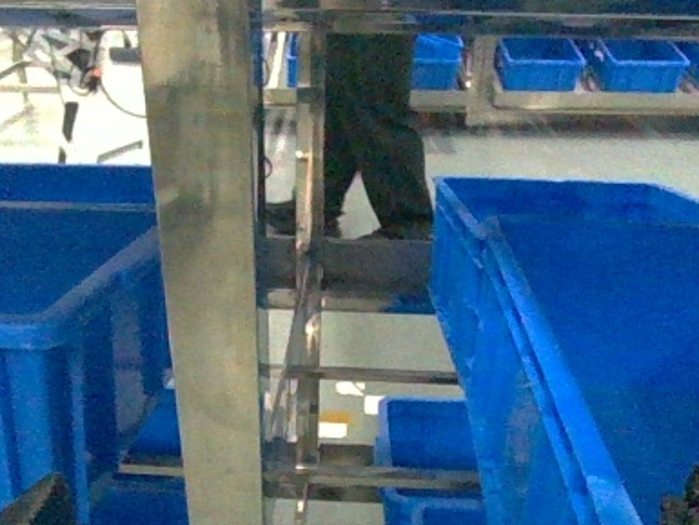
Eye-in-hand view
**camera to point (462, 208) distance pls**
about 81.1 cm

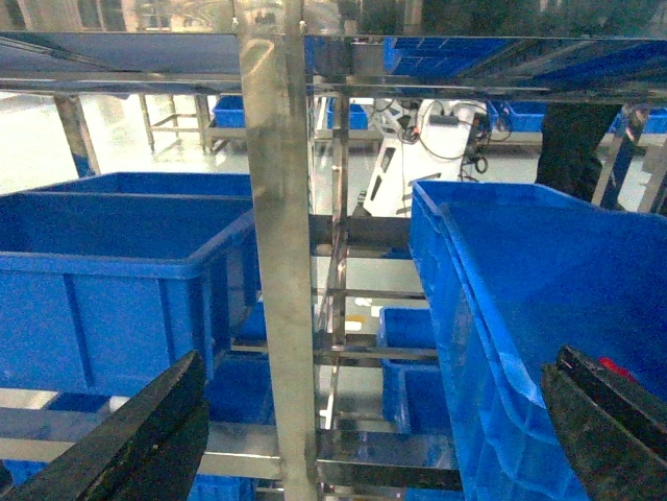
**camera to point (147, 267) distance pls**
about 41.7 cm

